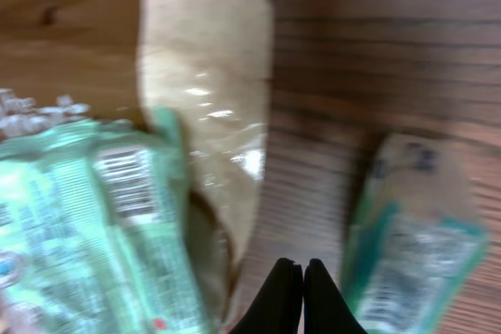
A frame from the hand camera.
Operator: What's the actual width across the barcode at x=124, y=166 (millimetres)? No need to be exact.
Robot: 15 millimetres
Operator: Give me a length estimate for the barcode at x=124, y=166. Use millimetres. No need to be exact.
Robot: 23 millimetres
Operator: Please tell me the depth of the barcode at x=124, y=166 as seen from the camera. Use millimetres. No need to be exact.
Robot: 102 millimetres
